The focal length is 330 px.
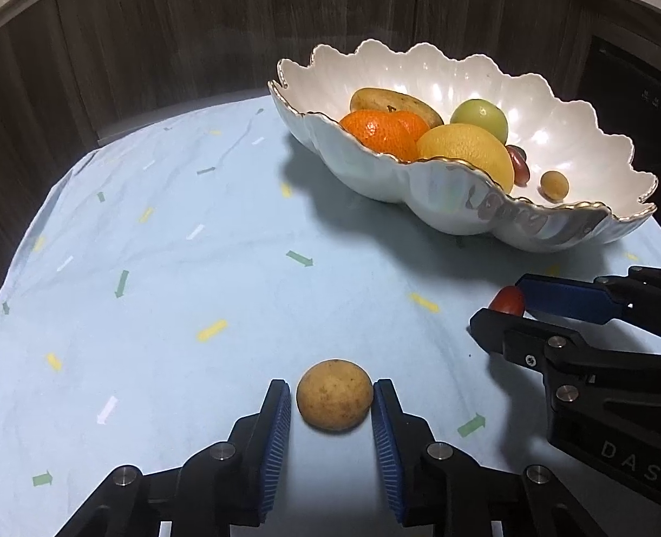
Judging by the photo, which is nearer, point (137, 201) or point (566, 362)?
point (566, 362)

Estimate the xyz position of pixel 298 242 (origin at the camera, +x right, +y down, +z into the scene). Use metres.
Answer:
(-0.017, -0.014, 0.178)

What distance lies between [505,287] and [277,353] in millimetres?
112

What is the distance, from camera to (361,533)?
8.6 centimetres

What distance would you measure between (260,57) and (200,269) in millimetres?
464

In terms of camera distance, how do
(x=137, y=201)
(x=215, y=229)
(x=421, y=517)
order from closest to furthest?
(x=421, y=517)
(x=215, y=229)
(x=137, y=201)

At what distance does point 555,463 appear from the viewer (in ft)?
0.32

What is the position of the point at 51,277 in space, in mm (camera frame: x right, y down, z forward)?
(-176, 0, 156)

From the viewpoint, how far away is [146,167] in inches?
9.39

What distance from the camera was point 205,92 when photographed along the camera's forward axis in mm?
487

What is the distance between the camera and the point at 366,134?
0.15m

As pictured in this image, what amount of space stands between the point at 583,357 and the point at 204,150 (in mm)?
280

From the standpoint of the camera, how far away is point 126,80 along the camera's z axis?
0.42m

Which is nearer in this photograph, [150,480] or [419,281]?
[150,480]

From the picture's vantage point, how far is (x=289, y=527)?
0.09 meters

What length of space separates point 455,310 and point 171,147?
0.26m

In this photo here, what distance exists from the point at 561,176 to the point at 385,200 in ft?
0.47

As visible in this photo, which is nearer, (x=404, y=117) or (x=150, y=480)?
(x=150, y=480)

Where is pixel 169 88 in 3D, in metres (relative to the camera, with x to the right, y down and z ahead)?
(-0.270, -0.314, 0.460)

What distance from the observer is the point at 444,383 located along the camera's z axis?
125 millimetres

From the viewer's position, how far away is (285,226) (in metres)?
0.19

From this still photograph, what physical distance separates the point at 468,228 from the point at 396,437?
10.1 centimetres

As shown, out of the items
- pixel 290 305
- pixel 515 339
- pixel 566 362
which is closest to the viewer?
pixel 566 362
